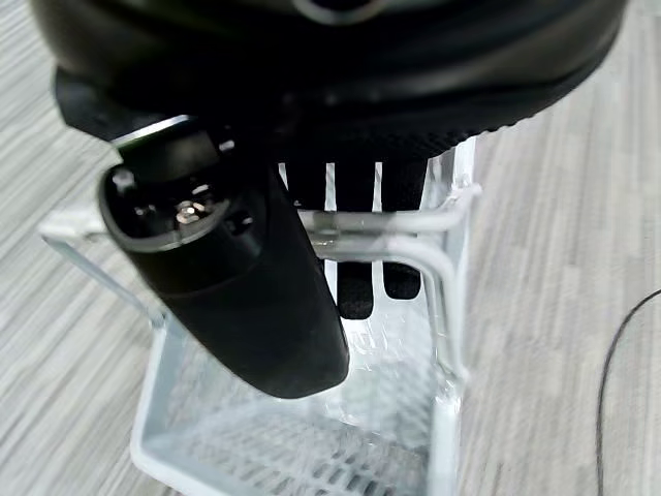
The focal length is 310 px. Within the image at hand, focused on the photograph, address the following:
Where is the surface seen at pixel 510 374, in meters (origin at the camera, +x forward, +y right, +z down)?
(0.608, 0.354, 0.229)

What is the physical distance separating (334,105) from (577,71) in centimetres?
4.4

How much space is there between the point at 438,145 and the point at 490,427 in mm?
666

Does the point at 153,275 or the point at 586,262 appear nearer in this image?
the point at 153,275

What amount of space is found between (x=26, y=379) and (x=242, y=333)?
85.9cm

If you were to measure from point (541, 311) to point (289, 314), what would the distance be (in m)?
0.751

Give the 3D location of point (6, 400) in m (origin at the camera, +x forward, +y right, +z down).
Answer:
(0.616, -0.656, 0.290)

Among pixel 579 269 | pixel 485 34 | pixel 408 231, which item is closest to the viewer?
pixel 485 34

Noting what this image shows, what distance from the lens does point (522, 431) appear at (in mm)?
565

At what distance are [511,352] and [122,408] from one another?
2.550 ft

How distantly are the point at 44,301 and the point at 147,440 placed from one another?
686mm

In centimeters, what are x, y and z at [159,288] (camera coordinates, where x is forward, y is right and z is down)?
(6.3, -3.5, 0.6)

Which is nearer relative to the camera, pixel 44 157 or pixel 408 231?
pixel 408 231

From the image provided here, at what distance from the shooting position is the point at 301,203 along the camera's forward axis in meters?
0.107

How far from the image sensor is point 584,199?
2.588ft

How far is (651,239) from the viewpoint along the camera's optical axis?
72.8cm

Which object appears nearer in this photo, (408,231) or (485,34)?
(485,34)

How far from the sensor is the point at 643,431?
0.551 m

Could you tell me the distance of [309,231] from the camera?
10.0 cm

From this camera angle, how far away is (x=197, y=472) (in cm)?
24.9

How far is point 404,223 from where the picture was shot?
9.5 cm

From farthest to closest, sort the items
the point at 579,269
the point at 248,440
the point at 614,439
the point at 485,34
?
the point at 579,269
the point at 614,439
the point at 248,440
the point at 485,34

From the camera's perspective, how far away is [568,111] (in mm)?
939
